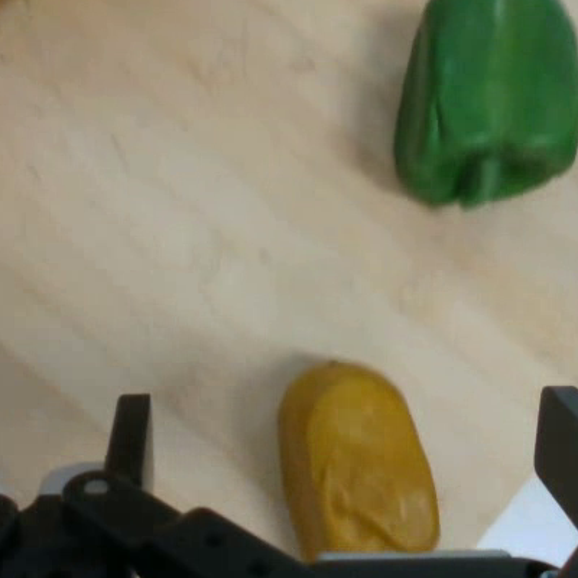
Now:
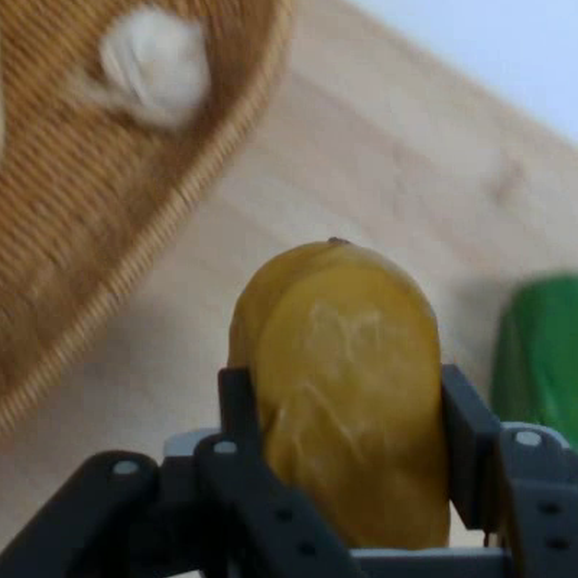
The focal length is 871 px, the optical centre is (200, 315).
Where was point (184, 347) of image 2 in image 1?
[98, 47]
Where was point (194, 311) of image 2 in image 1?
[111, 12]
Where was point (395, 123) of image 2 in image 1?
out of view
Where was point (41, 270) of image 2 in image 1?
out of view
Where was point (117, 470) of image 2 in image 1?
on the gripper
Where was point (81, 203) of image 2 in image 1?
out of view
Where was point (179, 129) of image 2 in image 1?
out of view
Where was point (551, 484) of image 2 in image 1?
on the gripper
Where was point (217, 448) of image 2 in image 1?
on the gripper
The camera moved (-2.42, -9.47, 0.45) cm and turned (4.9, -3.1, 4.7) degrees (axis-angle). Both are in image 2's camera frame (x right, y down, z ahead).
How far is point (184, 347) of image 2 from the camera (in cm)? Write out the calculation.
In image 1: (98, 47)
Lens distortion: small
With the camera's turn undone = (98, 47) rotated by (-4.9, 3.1, -4.7) degrees = (129, 135)
Shift in y = 135 - 347 = -212 px
Pixels from centre = 135 - 315 = -180 px
Depth = (focal length × move down - pixels from centre × move ahead) / shift = (871 × (-9.47) - (-180) × 0.45) / (-212) = (-8248.37 - (-81)) / (-212) = -8167.37 / (-212) = 38.5 cm
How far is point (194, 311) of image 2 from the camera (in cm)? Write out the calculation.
In image 1: (111, 12)
Lens distortion: small
With the camera's turn undone = (111, 12) rotated by (-4.9, 3.1, -4.7) degrees = (139, 100)
Shift in y = 100 - 311 = -211 px
Pixels from centre = 100 - 315 = -215 px
Depth = (focal length × move down - pixels from centre × move ahead) / shift = (871 × (-9.47) - (-215) × 0.45) / (-211) = (-8248.37 - (-96.75)) / (-211) = -8151.62 / (-211) = 38.6 cm
